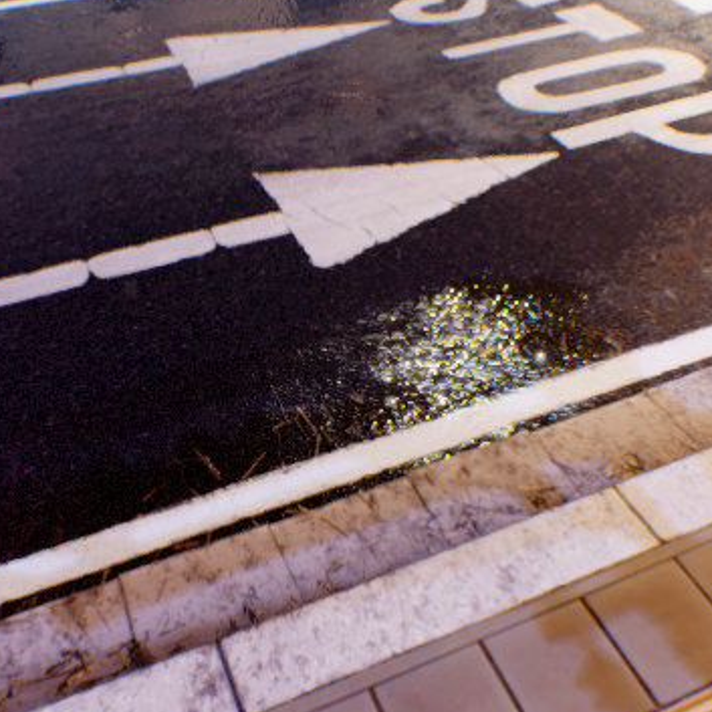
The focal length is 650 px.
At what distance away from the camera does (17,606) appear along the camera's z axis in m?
1.95

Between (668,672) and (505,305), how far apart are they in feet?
5.58

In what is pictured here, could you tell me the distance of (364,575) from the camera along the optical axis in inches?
84.5

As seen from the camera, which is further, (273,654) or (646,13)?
(646,13)

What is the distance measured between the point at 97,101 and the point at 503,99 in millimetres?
2691

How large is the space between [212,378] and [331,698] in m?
1.40

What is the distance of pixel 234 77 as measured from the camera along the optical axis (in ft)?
14.9

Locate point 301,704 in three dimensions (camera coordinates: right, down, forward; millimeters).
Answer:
(-152, 937, 1676)

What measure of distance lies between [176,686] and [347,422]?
121cm

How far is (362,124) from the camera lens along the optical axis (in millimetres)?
4215

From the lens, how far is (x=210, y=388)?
8.69ft

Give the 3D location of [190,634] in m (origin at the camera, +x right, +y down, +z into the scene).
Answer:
(-0.53, 0.88, 1.94)

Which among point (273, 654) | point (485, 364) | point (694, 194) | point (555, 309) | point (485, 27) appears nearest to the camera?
point (273, 654)

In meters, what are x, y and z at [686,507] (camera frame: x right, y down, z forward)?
(1.05, 0.50, 2.24)

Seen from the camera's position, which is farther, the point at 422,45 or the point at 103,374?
the point at 422,45

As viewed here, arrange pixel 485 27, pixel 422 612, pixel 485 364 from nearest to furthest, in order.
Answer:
pixel 422 612 → pixel 485 364 → pixel 485 27

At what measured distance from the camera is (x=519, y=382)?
283 cm

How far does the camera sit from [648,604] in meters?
1.99

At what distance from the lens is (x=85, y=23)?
5.05 meters

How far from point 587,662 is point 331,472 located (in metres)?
1.02

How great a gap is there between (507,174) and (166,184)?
1.95m

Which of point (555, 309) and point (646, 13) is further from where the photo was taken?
point (646, 13)

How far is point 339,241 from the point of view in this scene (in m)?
3.39
